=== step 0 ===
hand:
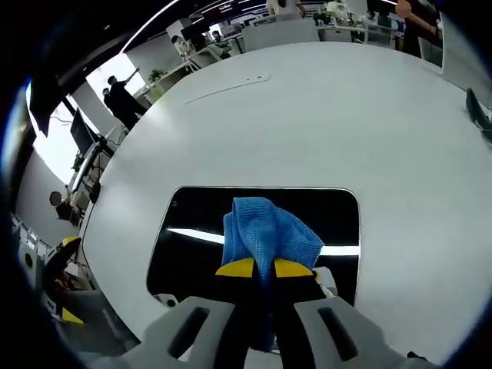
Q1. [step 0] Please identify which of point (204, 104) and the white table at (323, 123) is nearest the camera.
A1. white table at (323, 123)

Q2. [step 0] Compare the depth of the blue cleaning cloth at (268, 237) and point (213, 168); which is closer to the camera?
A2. blue cleaning cloth at (268, 237)

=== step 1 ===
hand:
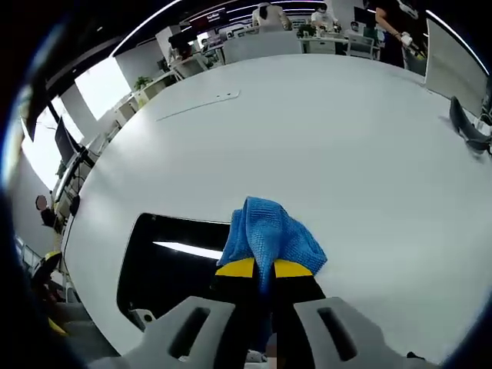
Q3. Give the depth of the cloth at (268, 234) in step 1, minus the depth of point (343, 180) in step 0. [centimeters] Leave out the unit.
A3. -4.6

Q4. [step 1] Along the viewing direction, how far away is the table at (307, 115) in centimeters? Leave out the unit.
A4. 24.6

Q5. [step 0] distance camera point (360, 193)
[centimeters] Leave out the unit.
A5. 13.6

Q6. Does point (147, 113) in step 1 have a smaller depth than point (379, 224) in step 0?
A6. no

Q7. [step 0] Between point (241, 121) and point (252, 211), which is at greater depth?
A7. point (241, 121)

